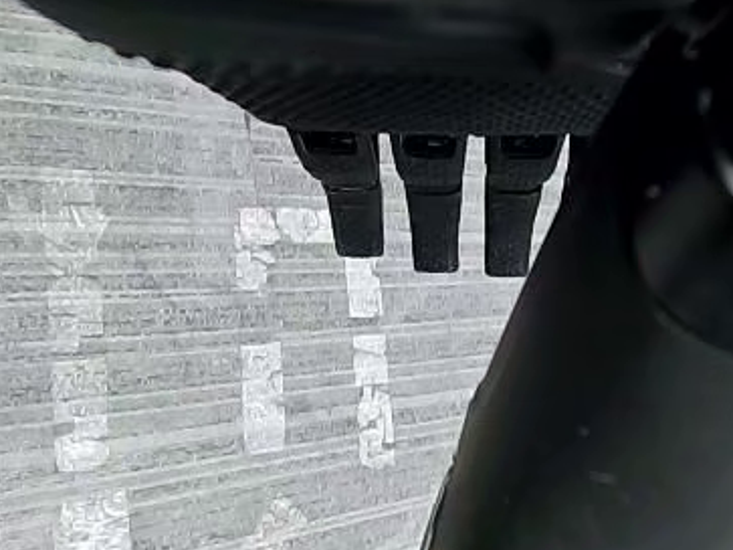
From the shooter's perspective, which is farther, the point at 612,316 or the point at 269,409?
the point at 269,409

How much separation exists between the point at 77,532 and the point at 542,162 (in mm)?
577

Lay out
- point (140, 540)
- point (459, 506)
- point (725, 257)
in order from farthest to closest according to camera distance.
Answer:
point (140, 540) → point (459, 506) → point (725, 257)

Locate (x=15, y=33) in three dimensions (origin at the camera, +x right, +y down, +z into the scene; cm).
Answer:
(-31.2, -21.8, 62.3)

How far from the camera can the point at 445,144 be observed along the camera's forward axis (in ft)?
0.38

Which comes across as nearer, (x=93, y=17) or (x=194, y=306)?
(x=93, y=17)

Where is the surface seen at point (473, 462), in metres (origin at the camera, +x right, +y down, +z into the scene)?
(0.012, 0.020, 0.064)

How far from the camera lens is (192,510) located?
586 mm

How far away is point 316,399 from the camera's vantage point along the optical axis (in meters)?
0.64

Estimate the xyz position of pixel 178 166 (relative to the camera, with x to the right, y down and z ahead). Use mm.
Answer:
(-179, -106, 643)

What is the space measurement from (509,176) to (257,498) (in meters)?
0.56

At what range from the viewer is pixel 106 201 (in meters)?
0.61

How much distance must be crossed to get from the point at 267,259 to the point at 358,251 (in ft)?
1.59

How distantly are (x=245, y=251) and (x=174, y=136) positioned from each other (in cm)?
13.0

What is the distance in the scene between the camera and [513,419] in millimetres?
58

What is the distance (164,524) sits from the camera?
1.893ft

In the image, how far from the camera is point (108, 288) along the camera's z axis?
1.966ft

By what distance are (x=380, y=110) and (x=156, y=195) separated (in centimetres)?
58.7

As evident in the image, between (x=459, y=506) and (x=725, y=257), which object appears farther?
(x=459, y=506)

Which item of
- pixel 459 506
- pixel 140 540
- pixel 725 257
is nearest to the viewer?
pixel 725 257

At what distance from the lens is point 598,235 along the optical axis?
0.05m

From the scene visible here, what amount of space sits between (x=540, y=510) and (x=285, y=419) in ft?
1.95

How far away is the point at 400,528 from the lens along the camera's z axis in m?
0.65
